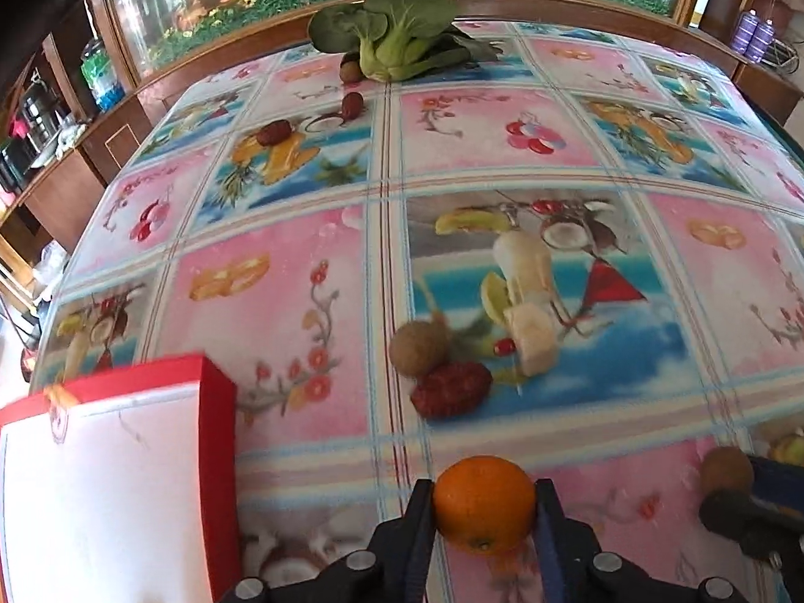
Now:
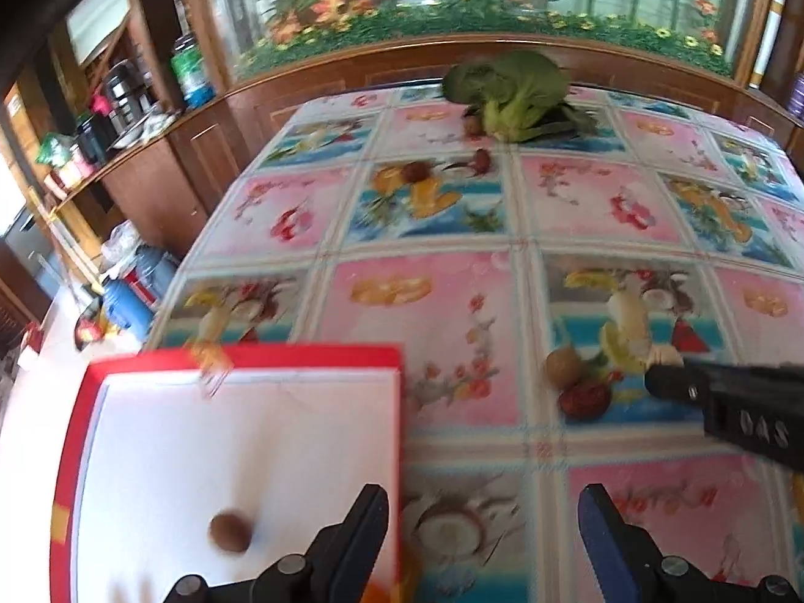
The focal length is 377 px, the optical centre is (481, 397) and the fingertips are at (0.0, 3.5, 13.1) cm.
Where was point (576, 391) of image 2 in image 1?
[439, 377]
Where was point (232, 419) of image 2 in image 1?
[86, 462]
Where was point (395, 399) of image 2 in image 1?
[199, 420]
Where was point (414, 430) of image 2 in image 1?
[246, 452]
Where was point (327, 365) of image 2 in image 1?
[146, 386]
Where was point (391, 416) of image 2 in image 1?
[197, 442]
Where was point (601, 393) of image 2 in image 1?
[475, 375]
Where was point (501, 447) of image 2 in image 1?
[345, 467]
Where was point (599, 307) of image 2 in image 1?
[481, 255]
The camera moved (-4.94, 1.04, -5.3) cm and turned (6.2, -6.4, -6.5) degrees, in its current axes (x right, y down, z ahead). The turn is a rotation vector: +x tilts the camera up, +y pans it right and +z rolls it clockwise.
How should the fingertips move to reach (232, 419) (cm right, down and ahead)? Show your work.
Match in image 1: (86, 462)
Lens distortion: too large to triangulate
Estimated depth ≈ 18.3 cm
Right of the camera ≈ -14.4 cm
Down from the camera ≈ 1.3 cm
Offset = (right, down, depth) - fingertips = (-14.4, 1.3, 18.3) - (0.0, 3.5, 13.1) = (-14.4, -2.2, 5.2) cm
Is that point where the fingertips would close? no
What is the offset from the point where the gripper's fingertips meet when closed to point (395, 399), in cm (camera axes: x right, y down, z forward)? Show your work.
Match in image 1: (199, 420)
Lens distortion: too large to triangulate
Estimated depth ≈ 18.5 cm
Right of the camera = (x - centre x) × depth / focal length = (395 - 481) × 18.5 / 377 = -4.2 cm
Down from the camera = (y - centre y) × depth / focal length = (399 - 397) × 18.5 / 377 = 0.1 cm
Offset = (right, down, depth) - fingertips = (-4.2, 0.1, 18.5) - (0.0, 3.5, 13.1) = (-4.2, -3.4, 5.4) cm
Is that point where the fingertips would close? no
